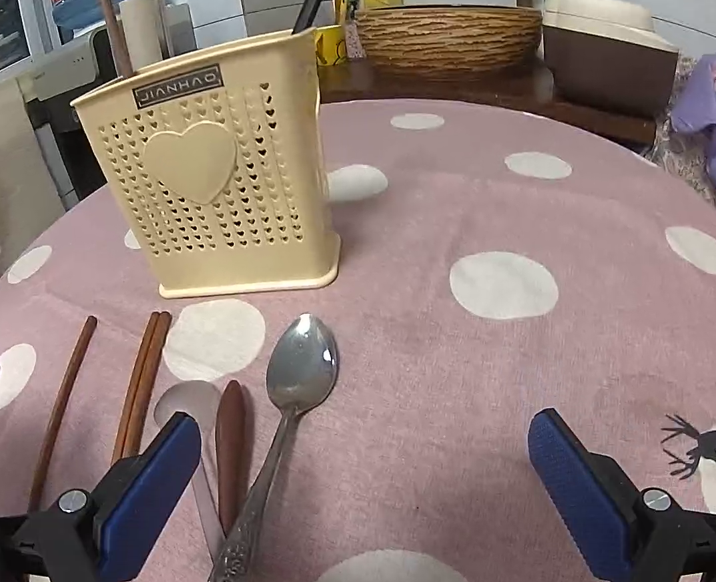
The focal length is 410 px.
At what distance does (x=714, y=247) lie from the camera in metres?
0.248

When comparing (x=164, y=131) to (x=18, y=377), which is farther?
(x=18, y=377)

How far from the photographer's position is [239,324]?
0.810 feet

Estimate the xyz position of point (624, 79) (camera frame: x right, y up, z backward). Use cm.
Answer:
(39.4, 31.6, -45.4)

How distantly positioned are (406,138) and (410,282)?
0.262m

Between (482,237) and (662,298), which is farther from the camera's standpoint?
(482,237)

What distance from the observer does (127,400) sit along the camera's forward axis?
202mm

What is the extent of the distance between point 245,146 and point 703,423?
283 mm

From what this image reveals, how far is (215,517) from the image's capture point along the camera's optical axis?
0.154m

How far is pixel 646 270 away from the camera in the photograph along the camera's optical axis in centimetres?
23.9

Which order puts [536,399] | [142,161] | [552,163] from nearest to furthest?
1. [536,399]
2. [142,161]
3. [552,163]

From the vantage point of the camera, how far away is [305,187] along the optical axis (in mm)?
222

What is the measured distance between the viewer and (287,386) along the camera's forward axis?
0.195 m

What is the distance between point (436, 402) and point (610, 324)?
11.9 cm

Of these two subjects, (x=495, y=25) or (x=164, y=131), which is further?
(x=495, y=25)

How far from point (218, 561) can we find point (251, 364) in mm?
115

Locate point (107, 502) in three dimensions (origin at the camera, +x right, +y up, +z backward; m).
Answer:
(-0.050, -0.042, -0.063)

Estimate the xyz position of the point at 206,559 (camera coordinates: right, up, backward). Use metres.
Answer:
(-0.065, -0.113, -0.138)

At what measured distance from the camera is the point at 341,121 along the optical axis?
0.530 metres

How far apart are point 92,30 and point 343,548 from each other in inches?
35.31

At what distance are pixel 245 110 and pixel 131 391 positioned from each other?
0.167 metres

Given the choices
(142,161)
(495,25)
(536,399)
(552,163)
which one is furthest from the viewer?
(495,25)

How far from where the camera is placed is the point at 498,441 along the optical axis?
0.552 feet
